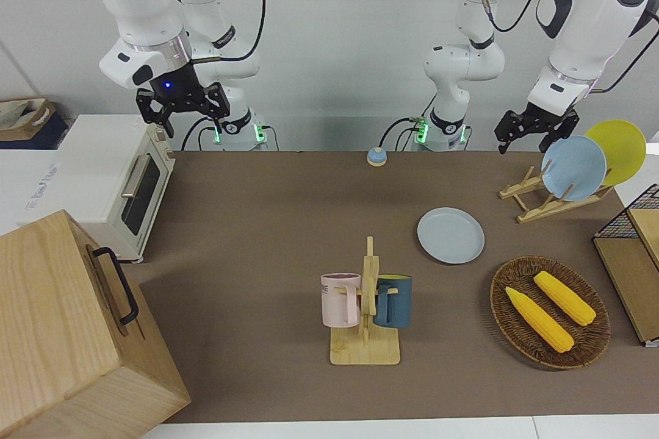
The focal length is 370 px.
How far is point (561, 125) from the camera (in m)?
0.765
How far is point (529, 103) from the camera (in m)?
0.702
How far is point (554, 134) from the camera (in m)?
0.751
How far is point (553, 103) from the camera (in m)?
0.610
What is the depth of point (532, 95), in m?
0.623
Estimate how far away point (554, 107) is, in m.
0.611
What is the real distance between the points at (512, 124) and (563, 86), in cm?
11.8
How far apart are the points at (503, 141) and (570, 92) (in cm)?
17.2
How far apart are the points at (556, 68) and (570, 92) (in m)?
0.047
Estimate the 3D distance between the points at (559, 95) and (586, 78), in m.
0.046
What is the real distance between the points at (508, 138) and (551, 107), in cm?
14.6
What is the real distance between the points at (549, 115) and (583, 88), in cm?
7.7
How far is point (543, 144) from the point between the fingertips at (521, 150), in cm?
4.6
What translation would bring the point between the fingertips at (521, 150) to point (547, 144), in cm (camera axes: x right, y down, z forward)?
4.4, -1.0, -2.4
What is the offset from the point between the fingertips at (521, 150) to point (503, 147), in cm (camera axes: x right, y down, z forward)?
-5.0, -0.2, -2.5
